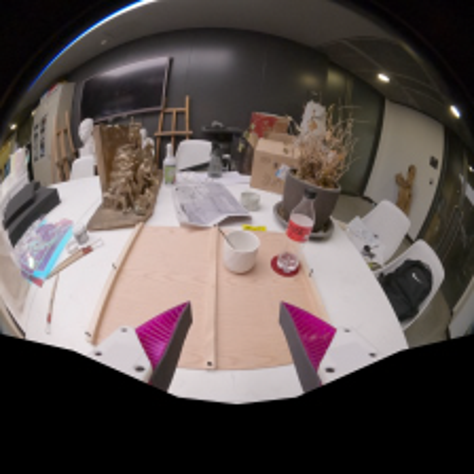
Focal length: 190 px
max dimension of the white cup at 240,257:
11.1 cm.
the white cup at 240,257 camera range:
44.3 cm.
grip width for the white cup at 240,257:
7.7 cm.
